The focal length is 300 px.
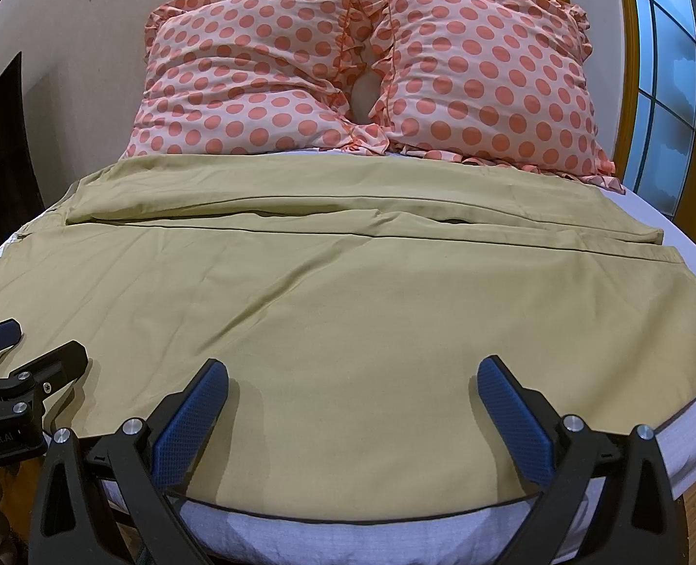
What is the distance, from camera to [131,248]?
19.9 centimetres

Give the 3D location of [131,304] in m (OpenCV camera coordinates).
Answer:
(-0.131, 0.014, 0.147)

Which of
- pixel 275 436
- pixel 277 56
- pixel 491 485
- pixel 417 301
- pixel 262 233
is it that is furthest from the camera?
pixel 277 56

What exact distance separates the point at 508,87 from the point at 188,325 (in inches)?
17.97

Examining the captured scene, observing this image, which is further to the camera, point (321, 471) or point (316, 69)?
point (316, 69)

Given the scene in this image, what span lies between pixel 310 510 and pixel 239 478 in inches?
1.05

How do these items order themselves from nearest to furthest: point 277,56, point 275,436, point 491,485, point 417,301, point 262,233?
point 491,485
point 275,436
point 417,301
point 262,233
point 277,56

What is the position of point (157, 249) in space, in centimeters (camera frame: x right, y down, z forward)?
(-14.5, -2.4, 19.4)

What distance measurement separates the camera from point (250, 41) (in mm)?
374

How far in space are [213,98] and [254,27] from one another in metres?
0.157

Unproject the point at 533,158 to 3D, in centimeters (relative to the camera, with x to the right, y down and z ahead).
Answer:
(27.3, -18.1, 35.4)

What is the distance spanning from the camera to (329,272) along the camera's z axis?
0.555 feet

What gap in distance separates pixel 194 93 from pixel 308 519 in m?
0.562

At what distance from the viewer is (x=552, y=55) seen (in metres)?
0.290

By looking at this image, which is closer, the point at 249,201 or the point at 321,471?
the point at 321,471

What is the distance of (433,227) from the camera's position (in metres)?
0.206

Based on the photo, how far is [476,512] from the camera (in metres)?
0.068

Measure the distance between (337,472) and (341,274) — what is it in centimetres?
10.7

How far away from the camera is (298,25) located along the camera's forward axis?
369 mm

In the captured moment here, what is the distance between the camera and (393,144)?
15.85 inches

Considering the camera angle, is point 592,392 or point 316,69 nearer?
point 592,392

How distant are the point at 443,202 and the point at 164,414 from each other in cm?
22.7

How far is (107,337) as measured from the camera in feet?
0.413
